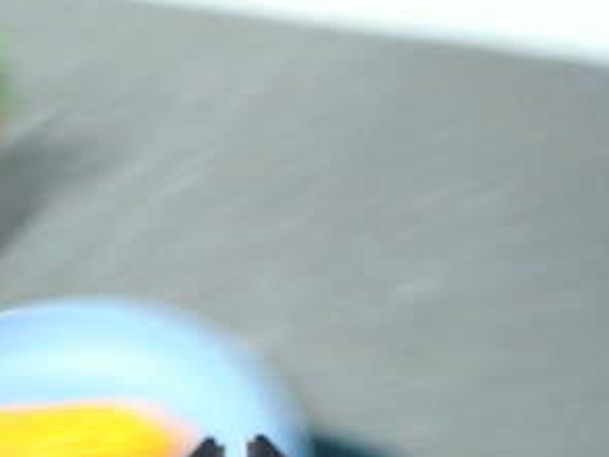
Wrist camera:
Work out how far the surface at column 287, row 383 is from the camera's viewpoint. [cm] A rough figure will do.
44 centimeters

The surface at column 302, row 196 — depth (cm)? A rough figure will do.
56 centimeters

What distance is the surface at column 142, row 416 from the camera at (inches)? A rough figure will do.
14 inches

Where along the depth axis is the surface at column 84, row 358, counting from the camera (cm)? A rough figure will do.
42 centimeters

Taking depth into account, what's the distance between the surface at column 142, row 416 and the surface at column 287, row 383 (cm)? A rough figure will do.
9 centimeters

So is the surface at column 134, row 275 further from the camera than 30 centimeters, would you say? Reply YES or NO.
YES

